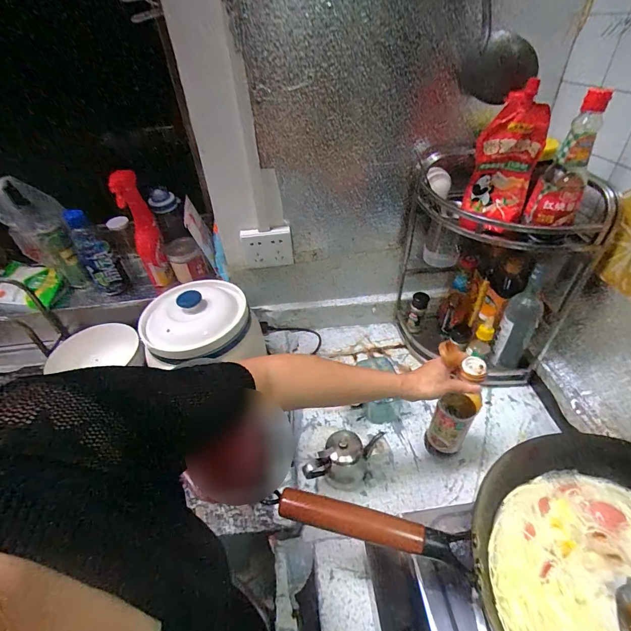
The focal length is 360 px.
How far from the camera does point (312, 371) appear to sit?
44.4cm

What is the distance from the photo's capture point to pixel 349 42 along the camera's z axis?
56.0 cm

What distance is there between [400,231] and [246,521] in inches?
25.63

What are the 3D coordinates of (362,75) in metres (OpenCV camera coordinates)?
(0.079, -0.403, 0.597)

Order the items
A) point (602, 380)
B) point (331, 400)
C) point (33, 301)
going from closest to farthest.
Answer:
point (331, 400) → point (602, 380) → point (33, 301)

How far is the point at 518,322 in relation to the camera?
0.720 metres

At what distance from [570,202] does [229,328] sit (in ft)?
1.966

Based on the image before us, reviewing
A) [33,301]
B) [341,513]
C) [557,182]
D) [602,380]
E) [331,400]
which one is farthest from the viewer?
[33,301]

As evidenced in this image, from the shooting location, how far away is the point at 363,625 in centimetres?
49.5

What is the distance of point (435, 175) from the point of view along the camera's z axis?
2.247 ft

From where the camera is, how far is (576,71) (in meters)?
0.600

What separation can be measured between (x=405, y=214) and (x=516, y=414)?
484mm

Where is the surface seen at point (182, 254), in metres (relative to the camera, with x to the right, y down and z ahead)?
(-0.307, -0.141, 0.821)

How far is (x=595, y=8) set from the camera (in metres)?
0.553

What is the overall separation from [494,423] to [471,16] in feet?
2.377

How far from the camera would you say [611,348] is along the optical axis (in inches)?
23.60

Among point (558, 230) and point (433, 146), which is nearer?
point (558, 230)

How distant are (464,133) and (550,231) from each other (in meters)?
0.255

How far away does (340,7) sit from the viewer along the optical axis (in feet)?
1.754

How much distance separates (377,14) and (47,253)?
2.740 ft

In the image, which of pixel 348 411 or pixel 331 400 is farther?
pixel 348 411

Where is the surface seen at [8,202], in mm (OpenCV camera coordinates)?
(-649, -240, 754)

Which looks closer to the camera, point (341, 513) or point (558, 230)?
point (341, 513)
